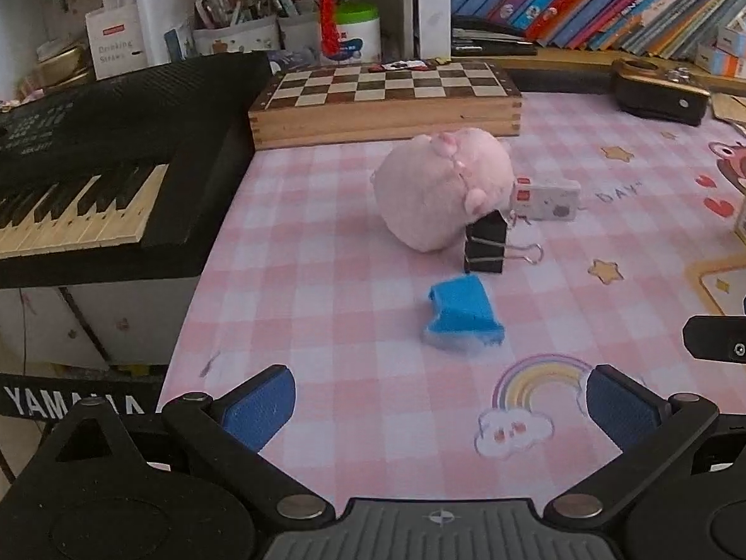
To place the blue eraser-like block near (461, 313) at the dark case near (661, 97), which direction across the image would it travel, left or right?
right
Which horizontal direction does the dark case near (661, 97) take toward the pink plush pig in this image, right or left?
left
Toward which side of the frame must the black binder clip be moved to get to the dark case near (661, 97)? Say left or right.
right
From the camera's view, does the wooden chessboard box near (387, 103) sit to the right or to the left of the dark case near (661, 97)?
left
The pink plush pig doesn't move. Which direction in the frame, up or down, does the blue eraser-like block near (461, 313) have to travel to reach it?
up
